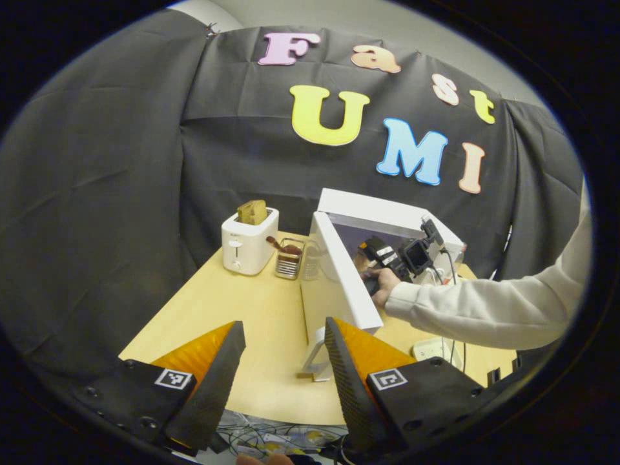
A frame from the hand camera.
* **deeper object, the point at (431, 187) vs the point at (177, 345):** The point at (431, 187).
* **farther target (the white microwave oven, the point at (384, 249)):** The white microwave oven.
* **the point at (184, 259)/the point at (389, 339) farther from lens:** The point at (184, 259).
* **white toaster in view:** Y.
